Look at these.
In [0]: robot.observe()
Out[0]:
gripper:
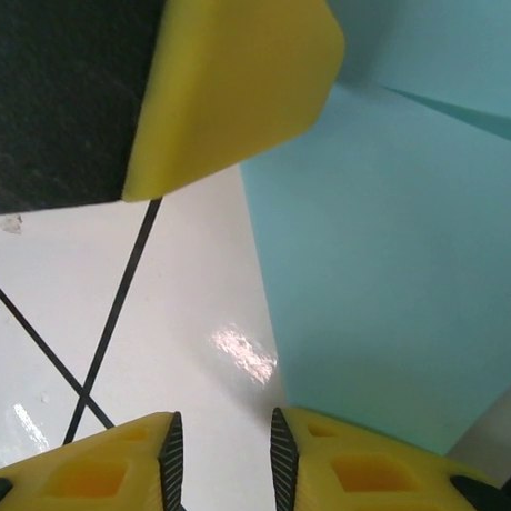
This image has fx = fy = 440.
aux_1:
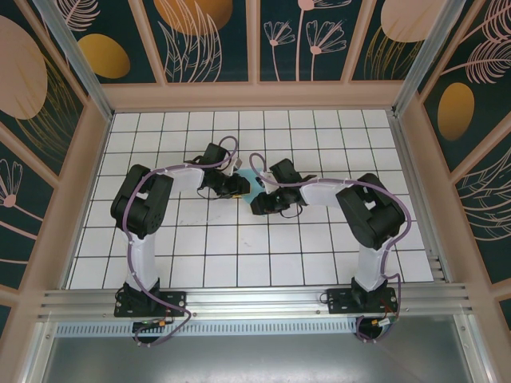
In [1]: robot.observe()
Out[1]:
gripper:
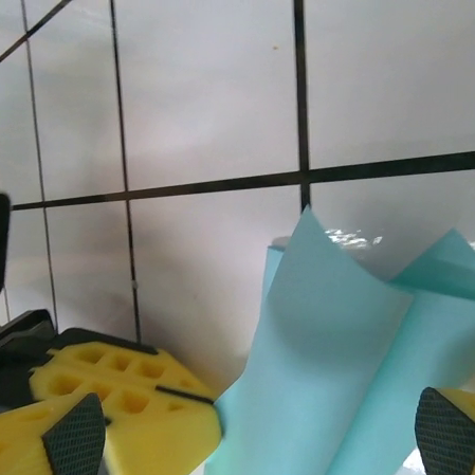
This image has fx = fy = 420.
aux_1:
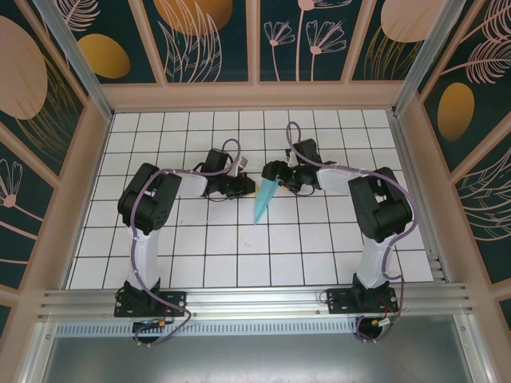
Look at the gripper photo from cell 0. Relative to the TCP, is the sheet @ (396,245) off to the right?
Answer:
Yes
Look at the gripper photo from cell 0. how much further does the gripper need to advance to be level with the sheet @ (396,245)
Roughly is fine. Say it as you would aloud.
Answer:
Nine millimetres
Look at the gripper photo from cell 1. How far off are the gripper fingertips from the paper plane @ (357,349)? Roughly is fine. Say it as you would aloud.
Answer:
Thirty-four millimetres
